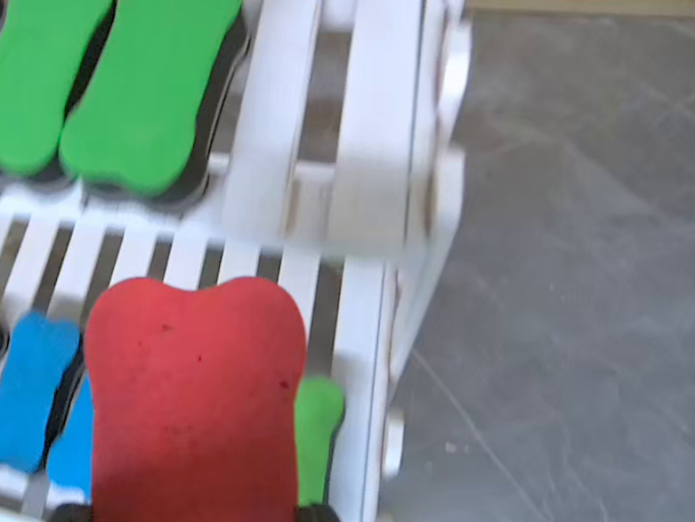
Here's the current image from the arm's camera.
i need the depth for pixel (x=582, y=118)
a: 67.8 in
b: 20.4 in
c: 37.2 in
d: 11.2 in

b

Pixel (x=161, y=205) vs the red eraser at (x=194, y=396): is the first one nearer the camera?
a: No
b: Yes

a

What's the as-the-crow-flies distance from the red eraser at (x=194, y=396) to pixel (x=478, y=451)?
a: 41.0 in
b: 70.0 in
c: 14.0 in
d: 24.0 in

c

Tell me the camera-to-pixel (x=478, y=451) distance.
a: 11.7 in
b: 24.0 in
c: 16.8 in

c

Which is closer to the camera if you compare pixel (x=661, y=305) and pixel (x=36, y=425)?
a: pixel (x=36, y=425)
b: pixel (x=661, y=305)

a

